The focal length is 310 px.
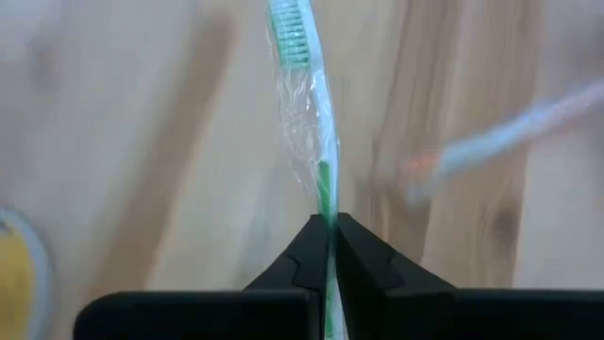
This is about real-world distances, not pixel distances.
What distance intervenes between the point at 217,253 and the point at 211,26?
138mm

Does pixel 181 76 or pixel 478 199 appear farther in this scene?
pixel 181 76

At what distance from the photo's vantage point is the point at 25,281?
13.4cm

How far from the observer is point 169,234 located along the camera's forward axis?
6.31 inches

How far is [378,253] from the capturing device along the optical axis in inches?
2.92

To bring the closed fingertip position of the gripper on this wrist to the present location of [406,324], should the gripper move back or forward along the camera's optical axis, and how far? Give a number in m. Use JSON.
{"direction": "back", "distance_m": 0.061}

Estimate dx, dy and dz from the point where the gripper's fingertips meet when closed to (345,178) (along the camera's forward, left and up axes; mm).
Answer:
(52, -12, 16)

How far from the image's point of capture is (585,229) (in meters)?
0.147

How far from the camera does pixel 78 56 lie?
0.633 ft

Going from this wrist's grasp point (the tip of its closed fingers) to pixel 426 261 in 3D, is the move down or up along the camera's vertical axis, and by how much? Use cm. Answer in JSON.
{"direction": "down", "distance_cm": 2.4}

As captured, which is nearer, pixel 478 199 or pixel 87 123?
pixel 478 199

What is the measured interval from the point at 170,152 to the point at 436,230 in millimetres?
148

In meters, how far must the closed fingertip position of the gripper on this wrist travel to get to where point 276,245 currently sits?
0.054

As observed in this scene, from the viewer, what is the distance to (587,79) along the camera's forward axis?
165 mm

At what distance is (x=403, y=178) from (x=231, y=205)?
9.1 cm

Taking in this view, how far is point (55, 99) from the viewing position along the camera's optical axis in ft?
0.610

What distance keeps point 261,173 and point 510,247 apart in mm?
129

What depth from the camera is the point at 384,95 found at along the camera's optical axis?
171 mm

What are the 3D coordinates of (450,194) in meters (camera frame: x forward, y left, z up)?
(0.155, -0.075, -0.011)

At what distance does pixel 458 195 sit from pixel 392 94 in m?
0.064

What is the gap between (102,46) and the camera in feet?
0.635

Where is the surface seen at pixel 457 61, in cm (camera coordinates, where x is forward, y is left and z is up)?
(17.3, -8.8, 6.3)

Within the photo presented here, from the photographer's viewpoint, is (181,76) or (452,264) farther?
(181,76)

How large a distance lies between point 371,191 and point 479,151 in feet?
0.201

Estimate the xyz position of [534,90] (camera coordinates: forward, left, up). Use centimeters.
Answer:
(16.6, -12.7, 4.5)
